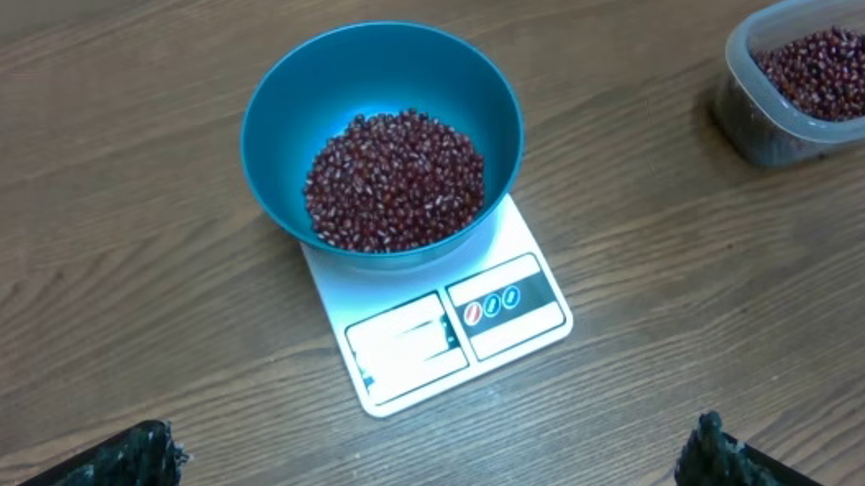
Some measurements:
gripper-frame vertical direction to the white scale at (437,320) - down
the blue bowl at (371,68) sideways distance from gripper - 0.046 m left
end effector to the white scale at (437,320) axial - 0.232 m
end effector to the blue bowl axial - 0.320 m
